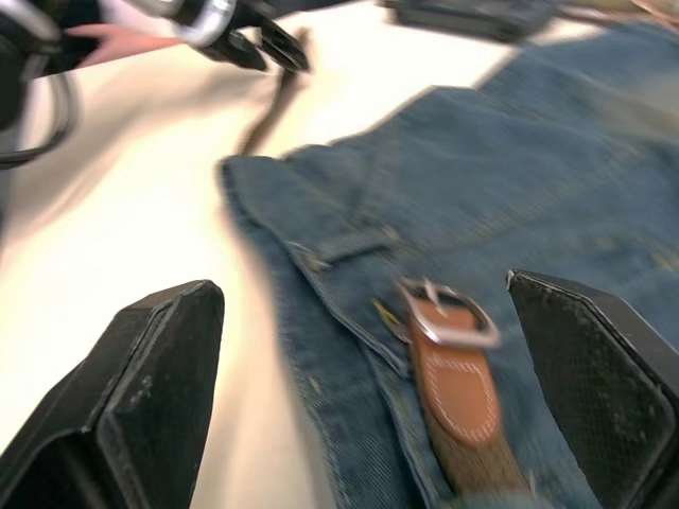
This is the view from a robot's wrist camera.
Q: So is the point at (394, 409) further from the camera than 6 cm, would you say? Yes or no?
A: yes
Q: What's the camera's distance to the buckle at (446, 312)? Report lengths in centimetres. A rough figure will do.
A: approx. 16 cm
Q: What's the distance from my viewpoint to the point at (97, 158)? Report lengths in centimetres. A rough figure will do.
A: approx. 33 cm
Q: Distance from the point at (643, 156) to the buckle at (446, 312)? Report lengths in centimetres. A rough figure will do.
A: approx. 20 cm
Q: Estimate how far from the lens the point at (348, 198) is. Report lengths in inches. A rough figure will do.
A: approx. 10 in
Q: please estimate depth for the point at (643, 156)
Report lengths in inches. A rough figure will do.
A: approx. 11 in
